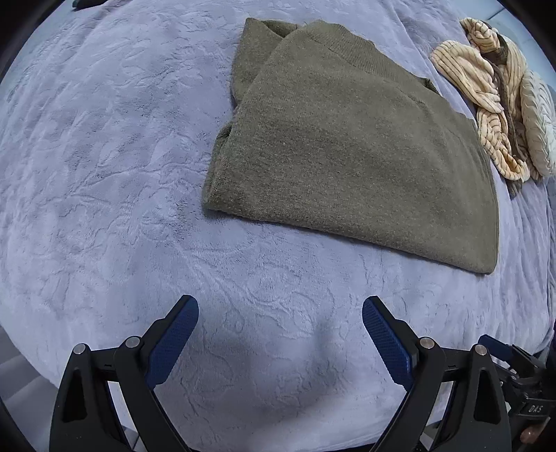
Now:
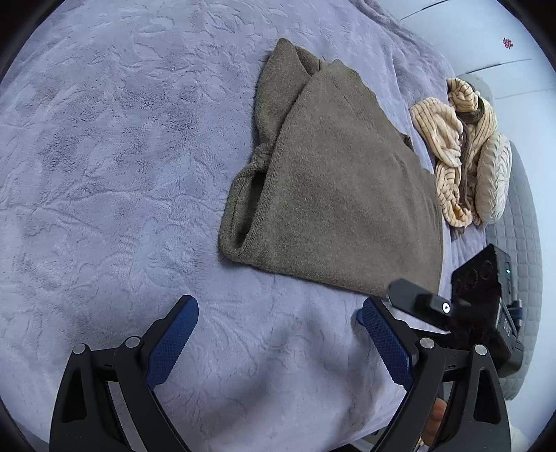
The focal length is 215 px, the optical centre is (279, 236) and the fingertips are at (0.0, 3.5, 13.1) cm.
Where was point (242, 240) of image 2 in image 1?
[211, 188]
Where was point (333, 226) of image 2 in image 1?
[328, 168]
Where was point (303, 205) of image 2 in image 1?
[283, 150]
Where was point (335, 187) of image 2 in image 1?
[321, 128]
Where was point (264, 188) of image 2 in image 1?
[228, 138]
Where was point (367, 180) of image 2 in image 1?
[368, 120]
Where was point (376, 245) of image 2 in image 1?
[396, 189]
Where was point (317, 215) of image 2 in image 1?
[304, 158]
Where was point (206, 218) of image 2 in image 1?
[189, 178]
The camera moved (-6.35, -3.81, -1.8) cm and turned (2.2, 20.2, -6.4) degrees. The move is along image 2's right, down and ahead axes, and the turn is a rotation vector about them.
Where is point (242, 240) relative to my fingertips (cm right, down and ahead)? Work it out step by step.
Match in image 1: (211, 188)
Lens distortion: small
Corrected for the turn = (211, 188) rotated by (-2.2, -20.2, 6.4) degrees = (121, 175)
Disparity in x = 121 - 242 = -121 px
Pixels from centre = 121 - 279 = -158 px
Depth = (focal length * move right - pixels from centre * move ahead) / disparity = (215 * (-6.35) - (-158) * (-1.8)) / (-121) = (-1365.25 - 284.4) / (-121) = -1649.65 / (-121) = 13.6 cm
Right of the camera = (x - centre x) * depth / focal length = (242 - 279) * 13.6 / 215 = -2.3 cm
Down from the camera = (y - centre y) * depth / focal length = (240 - 236) * 13.6 / 215 = 0.3 cm
From the fingertips = (right, down, depth) - fingertips = (-2.3, 0.3, 13.6) - (0.0, 3.5, 13.1) = (-2.3, -3.2, 0.5) cm
Between the fingers? no
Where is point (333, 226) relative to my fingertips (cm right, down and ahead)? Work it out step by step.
Match in image 1: (328, 168)
Lens distortion: small
Corrected for the turn = (328, 168) rotated by (-2.2, -20.2, 6.4) degrees = (258, 180)
Disparity in x = 258 - 333 = -75 px
Pixels from centre = 258 - 279 = -21 px
Depth = (focal length * move right - pixels from centre * move ahead) / disparity = (215 * (-6.35) - (-21) * (-1.8)) / (-75) = (-1365.25 - 37.8) / (-75) = -1403.05 / (-75) = 18.7 cm
Right of the camera = (x - centre x) * depth / focal length = (333 - 279) * 18.7 / 215 = 4.7 cm
Down from the camera = (y - centre y) * depth / focal length = (226 - 236) * 18.7 / 215 = -0.9 cm
From the fingertips = (right, down, depth) - fingertips = (4.7, -0.9, 18.7) - (0.0, 3.5, 13.1) = (4.7, -4.4, 5.6) cm
Between the fingers? no
